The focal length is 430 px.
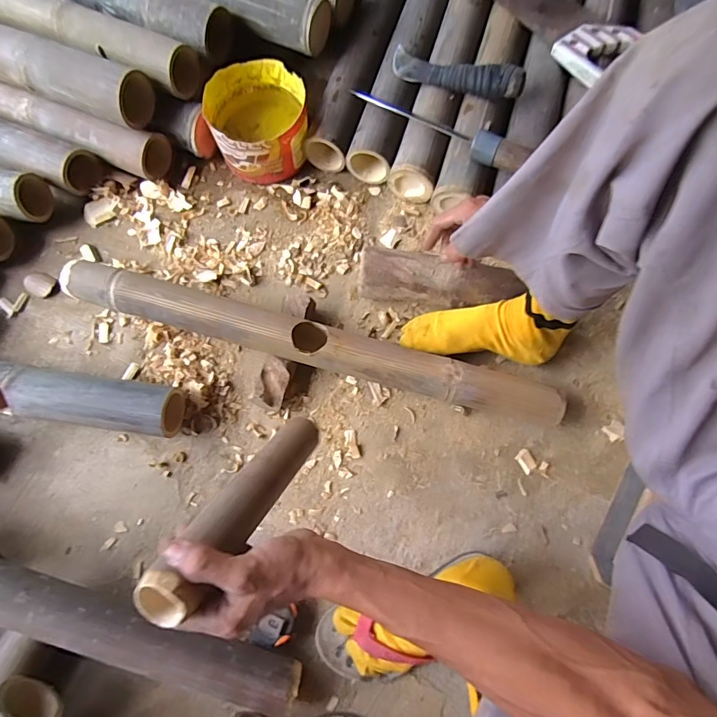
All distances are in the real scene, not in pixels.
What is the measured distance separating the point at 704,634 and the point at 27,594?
2.034ft

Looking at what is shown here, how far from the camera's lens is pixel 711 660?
29.4 cm

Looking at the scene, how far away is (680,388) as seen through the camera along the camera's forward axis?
0.311 meters

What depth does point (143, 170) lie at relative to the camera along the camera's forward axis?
67.5 centimetres

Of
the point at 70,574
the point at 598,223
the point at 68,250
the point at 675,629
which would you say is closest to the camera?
the point at 598,223

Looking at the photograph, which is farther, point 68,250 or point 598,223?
point 68,250

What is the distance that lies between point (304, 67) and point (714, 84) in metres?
0.727

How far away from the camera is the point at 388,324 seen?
0.633 metres

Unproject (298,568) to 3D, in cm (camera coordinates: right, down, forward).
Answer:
(-4.3, 14.9, 30.7)

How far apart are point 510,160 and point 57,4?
680mm

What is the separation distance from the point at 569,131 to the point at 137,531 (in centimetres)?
63.6

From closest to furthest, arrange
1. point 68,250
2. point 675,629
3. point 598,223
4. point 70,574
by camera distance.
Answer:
point 598,223 → point 675,629 → point 70,574 → point 68,250

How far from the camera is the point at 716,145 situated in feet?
0.635

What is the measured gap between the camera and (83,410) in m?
0.541

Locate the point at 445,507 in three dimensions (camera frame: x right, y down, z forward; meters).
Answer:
(0.115, 0.197, 0.572)

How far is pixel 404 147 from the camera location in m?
0.649

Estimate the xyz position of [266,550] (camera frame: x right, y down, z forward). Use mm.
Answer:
(-66, 136, 307)

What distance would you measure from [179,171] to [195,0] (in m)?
0.237

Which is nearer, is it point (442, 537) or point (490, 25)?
point (442, 537)

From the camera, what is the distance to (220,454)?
593 mm

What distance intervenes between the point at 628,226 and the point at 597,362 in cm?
41.7

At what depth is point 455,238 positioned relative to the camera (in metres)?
0.433

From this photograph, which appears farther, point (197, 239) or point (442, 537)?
point (197, 239)
